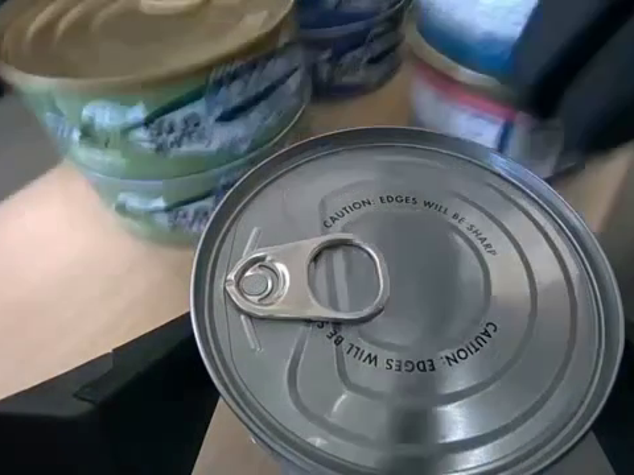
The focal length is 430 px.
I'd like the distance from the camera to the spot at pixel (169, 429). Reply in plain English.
0.08 m, roughly.
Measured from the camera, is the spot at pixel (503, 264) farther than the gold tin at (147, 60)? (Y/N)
N
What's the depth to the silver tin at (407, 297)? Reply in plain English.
It's 0.09 m away.
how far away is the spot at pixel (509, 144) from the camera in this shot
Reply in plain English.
Estimated at 0.14 m.
